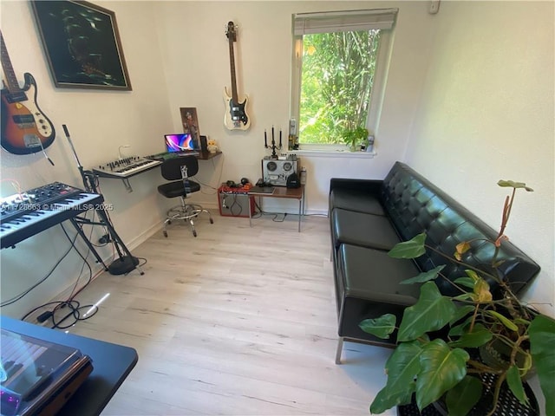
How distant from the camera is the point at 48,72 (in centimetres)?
168

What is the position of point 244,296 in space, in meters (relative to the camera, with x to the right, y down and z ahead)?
(-0.26, 0.70, 1.85)

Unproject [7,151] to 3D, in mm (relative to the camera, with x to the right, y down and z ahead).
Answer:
(-1684, -354, 1462)

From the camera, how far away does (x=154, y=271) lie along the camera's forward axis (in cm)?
214

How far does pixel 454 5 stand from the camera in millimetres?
1836

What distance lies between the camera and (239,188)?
2977mm

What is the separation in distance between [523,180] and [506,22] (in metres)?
0.91

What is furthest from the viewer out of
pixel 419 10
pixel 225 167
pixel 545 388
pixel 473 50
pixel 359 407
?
pixel 225 167

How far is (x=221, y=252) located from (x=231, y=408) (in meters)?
1.39

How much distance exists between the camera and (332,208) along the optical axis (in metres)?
2.31

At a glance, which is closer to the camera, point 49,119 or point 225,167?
point 49,119

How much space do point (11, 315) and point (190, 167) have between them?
1.72 m

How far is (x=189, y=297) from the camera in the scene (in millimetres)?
1854

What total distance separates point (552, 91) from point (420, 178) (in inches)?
40.6

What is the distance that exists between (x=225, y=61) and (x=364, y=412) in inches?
127

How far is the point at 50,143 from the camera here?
1.67 m

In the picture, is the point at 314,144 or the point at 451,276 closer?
the point at 451,276

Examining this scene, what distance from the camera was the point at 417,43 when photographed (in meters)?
2.25

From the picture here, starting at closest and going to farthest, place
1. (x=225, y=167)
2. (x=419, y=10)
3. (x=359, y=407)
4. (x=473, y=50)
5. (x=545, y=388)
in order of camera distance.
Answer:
1. (x=545, y=388)
2. (x=359, y=407)
3. (x=473, y=50)
4. (x=419, y=10)
5. (x=225, y=167)

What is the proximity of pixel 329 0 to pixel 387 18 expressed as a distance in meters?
0.58

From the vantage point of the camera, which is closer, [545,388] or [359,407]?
[545,388]

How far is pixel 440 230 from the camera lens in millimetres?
1443

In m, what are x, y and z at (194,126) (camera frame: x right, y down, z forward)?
(-1.05, -1.03, 2.98)
